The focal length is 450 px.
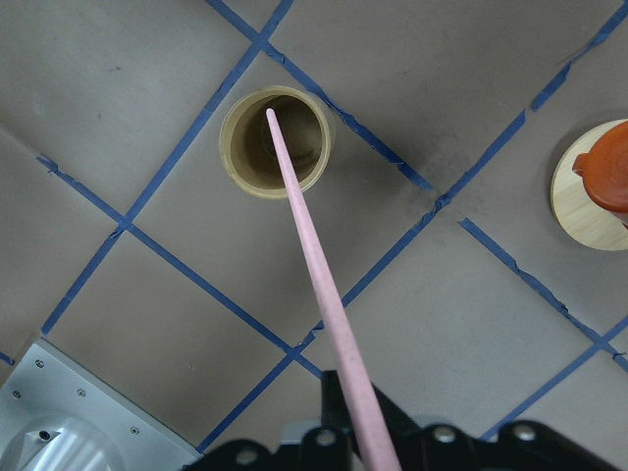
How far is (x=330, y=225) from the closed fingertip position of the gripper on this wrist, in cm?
32.4

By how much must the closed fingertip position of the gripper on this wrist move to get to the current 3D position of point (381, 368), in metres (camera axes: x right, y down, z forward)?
(0.060, 0.096, 0.361)

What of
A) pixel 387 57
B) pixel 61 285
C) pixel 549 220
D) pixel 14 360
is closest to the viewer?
pixel 387 57

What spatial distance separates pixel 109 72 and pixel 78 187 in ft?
0.419

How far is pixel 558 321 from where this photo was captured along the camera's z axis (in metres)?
0.488

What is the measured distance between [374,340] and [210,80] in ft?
1.066

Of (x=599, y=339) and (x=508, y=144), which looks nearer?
(x=508, y=144)

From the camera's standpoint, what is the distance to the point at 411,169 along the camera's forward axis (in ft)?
1.488

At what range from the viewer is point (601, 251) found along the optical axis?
18.21 inches

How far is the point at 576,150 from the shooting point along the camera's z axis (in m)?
0.426

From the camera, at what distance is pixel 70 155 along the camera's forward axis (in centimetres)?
47.6

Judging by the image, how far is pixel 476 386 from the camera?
51.8 centimetres

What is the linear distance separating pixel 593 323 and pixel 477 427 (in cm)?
17.7

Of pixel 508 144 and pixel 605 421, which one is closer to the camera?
pixel 508 144

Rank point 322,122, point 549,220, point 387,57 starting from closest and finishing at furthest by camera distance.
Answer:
point 322,122 < point 387,57 < point 549,220

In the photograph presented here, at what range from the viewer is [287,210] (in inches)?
18.72

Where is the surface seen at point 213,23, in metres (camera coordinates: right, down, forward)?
(-0.101, -0.198, 0.429)

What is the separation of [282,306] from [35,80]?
34.5cm

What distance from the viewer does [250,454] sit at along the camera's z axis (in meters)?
0.104

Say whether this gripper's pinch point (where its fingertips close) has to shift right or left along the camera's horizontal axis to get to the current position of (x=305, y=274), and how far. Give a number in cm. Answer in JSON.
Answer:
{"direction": "left", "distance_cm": 2.6}

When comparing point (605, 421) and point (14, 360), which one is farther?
point (14, 360)

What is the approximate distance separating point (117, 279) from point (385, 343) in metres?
0.312

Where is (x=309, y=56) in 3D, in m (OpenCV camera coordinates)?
(-0.010, -0.167, 0.431)

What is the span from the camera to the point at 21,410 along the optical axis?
56.5 centimetres

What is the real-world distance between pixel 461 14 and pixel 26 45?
1.386 ft

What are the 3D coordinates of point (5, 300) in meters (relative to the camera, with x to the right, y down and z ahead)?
(-0.371, 0.081, 0.532)

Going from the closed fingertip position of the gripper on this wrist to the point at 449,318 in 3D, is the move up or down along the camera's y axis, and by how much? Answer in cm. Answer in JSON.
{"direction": "down", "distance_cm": 3.4}
